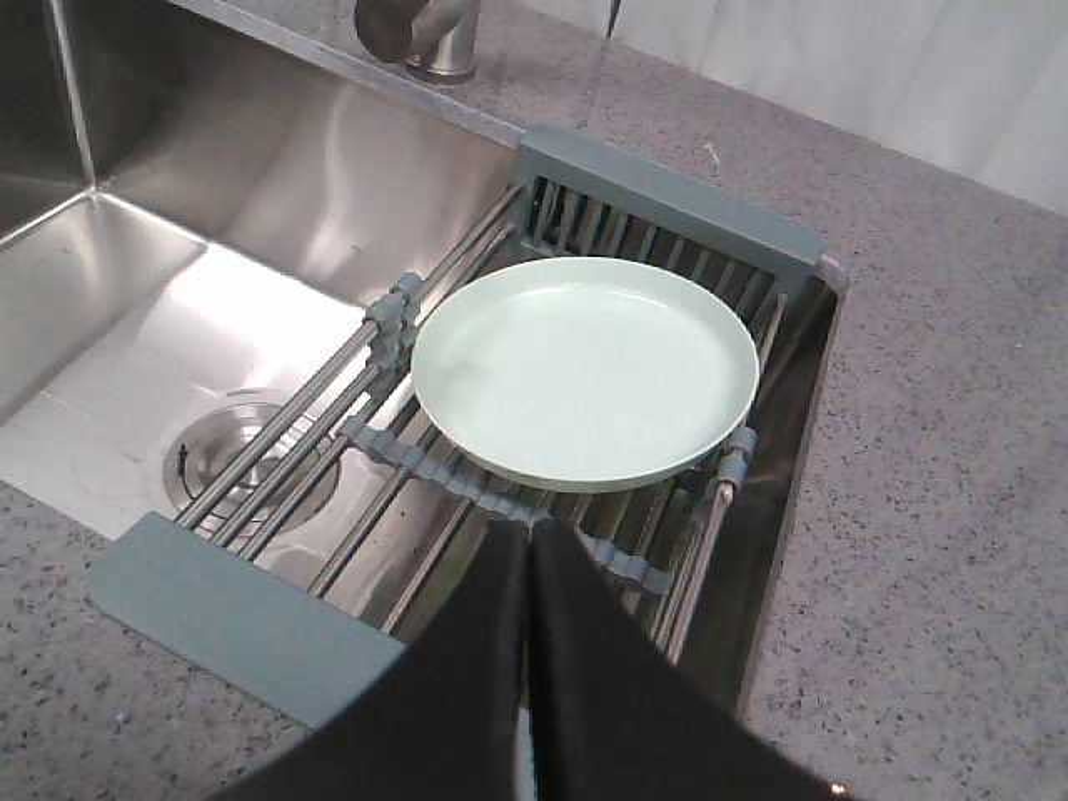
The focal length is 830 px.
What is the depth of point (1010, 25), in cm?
53.2
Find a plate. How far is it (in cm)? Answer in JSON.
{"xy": [576, 374], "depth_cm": 45.5}
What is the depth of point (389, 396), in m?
0.439
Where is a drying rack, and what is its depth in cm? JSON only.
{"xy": [579, 199], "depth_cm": 51.3}
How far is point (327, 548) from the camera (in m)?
0.521
